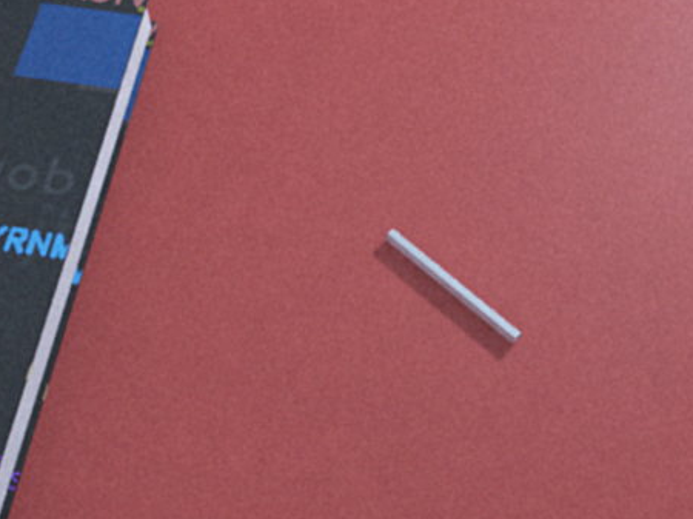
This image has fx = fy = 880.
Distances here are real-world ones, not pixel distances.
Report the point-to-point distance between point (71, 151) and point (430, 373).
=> 9.2 centimetres
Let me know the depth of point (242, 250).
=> 19.9 centimetres
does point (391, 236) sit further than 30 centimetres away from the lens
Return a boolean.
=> false
